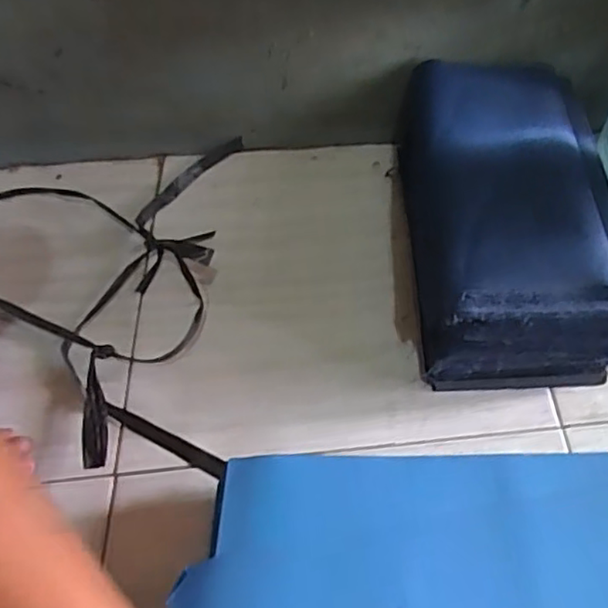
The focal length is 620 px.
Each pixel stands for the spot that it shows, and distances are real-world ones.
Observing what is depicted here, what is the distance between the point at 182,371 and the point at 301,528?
8.45 inches

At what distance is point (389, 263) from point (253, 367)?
0.612 ft

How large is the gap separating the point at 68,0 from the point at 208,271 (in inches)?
12.01

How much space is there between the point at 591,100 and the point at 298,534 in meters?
0.579

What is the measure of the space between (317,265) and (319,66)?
0.227 m

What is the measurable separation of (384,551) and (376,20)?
0.505 metres

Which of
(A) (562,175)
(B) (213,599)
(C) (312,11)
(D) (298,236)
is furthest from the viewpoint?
(D) (298,236)

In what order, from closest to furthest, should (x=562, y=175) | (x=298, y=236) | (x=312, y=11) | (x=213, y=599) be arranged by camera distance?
(x=213, y=599)
(x=562, y=175)
(x=312, y=11)
(x=298, y=236)

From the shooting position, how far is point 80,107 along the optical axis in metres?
0.714

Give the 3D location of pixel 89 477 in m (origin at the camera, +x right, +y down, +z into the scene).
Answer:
(-0.181, 0.145, 0.587)

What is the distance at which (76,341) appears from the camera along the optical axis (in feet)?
2.110

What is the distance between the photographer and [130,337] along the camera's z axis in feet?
2.165

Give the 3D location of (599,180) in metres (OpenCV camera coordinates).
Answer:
(0.269, -0.112, 0.523)

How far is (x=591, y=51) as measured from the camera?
2.085 ft

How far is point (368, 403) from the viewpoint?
1.938ft

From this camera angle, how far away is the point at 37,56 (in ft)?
2.186

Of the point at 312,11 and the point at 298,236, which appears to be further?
the point at 298,236

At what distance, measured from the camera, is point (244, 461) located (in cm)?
51.3

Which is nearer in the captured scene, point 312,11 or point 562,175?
point 562,175

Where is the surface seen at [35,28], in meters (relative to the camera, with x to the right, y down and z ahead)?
(-0.272, -0.285, 0.643)

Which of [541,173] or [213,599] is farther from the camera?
[541,173]

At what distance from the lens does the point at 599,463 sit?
470 mm

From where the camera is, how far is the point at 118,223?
0.728 m
